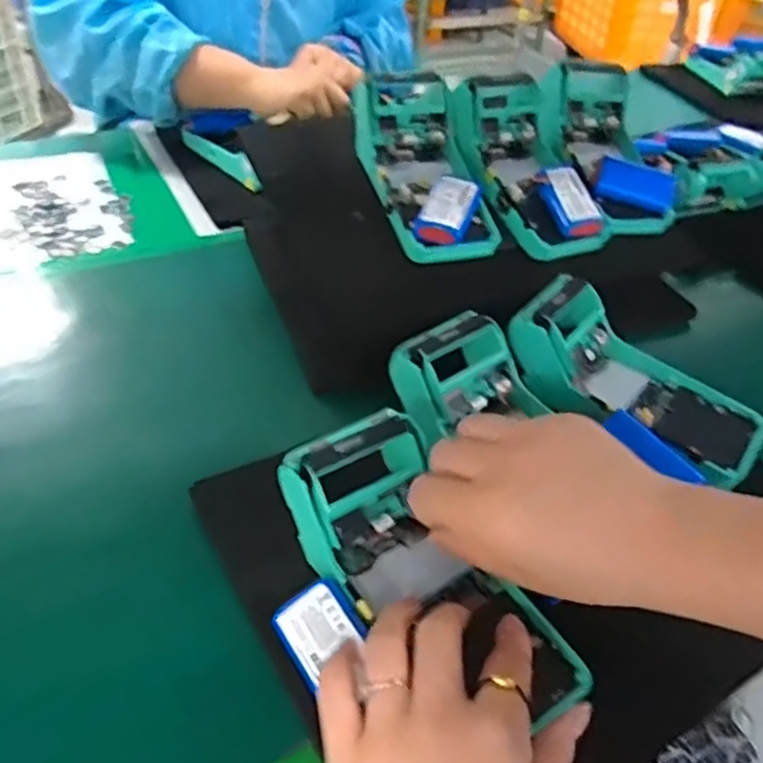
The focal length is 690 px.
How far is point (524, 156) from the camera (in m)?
0.56
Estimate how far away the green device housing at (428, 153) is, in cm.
55.9
